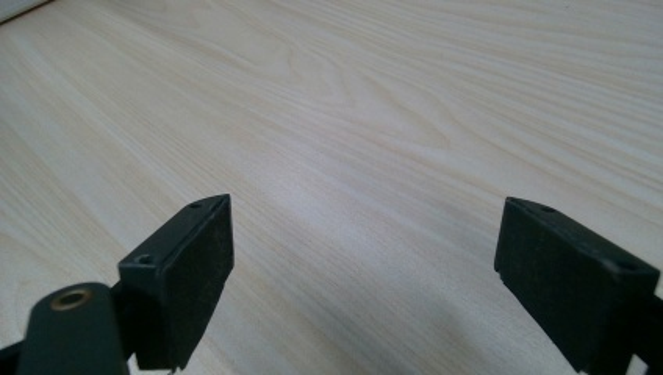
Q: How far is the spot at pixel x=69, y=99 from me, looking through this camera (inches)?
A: About 8.2 inches from the camera.
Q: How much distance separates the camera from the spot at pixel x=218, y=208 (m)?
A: 0.087 metres from the camera.
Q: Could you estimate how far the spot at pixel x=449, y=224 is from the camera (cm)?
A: 14.3 centimetres.
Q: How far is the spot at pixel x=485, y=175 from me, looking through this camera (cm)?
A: Around 15.5 centimetres.
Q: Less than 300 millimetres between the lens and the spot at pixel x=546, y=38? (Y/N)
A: Y
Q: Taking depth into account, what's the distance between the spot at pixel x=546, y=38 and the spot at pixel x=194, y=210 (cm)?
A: Around 22.6 centimetres, point to point.
